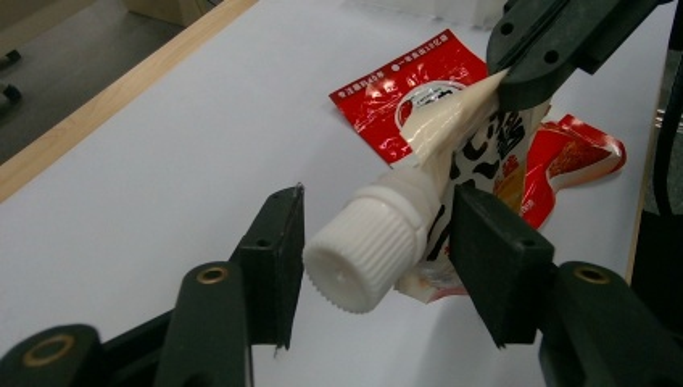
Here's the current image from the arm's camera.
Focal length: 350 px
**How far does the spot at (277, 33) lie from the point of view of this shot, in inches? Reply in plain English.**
The spot at (277, 33) is at a depth of 17.8 inches.

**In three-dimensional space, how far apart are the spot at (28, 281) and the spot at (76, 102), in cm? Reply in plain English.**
The Euclidean distance from the spot at (28, 281) to the spot at (76, 102) measures 145.0 centimetres.

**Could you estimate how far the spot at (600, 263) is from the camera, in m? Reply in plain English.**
The z-distance from the camera to the spot at (600, 263) is 0.245 metres.

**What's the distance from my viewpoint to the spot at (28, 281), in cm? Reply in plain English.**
The spot at (28, 281) sits 28.3 centimetres from the camera.

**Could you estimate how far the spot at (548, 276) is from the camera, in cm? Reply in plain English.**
Relative to the camera, the spot at (548, 276) sits at a depth of 7.1 centimetres.

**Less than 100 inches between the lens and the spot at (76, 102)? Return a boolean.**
true

